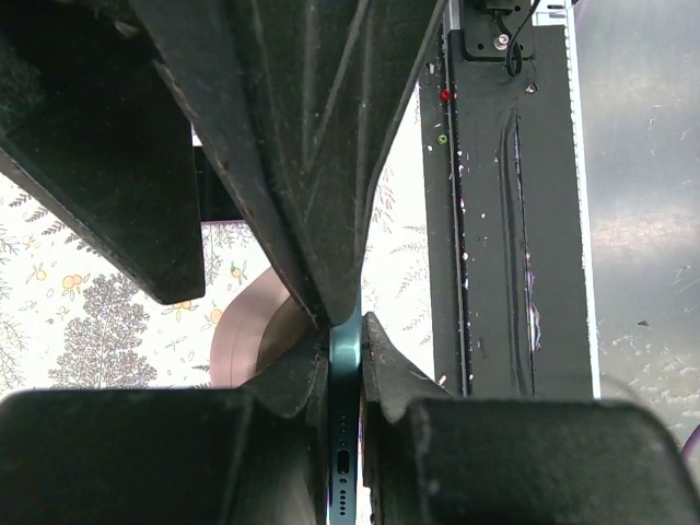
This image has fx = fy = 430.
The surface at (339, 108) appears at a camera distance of 7cm.
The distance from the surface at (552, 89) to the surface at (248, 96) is 45cm.
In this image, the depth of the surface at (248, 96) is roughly 5cm.
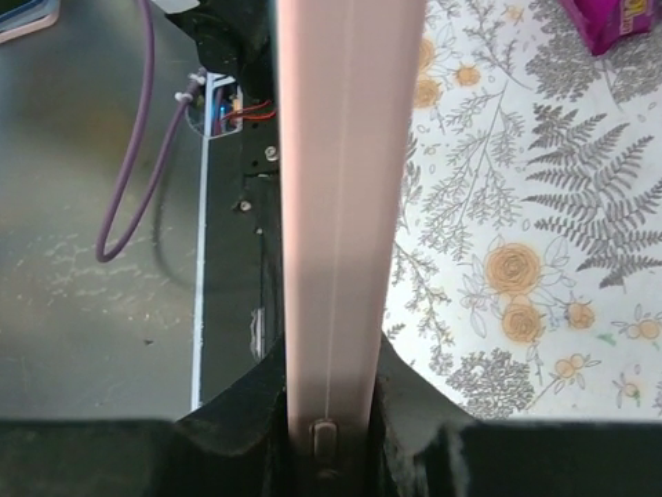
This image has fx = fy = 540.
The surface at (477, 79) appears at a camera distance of 46cm.
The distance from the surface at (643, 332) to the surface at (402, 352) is 17cm.
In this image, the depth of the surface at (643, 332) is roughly 36cm.
